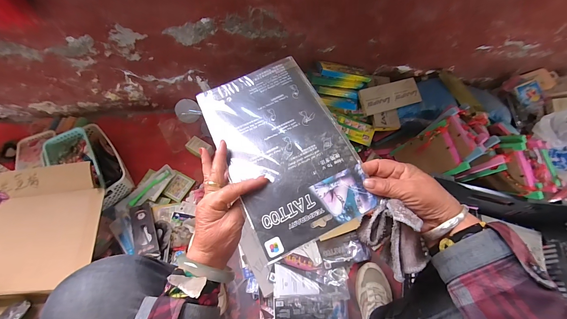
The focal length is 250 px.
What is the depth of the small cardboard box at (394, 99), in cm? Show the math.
Opposite edges: (360, 103), (418, 88)
Physical size ~ 20.5 cm
Size in pixels = sqrt((418 - 360)**2 + (103 - 88)**2) = 60 px
Distance from the camera = focal length * physical size / size in pixels = 250 * 20.5 / 60 = 85.4 cm
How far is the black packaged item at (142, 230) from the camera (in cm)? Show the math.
Opposite edges: (146, 202), (155, 257)
Physical size ~ 16.3 cm
Size in pixels = sqrt((155 - 146)**2 + (257 - 202)**2) = 56 px
Distance from the camera = focal length * physical size / size in pixels = 250 * 16.3 / 56 = 72.8 cm
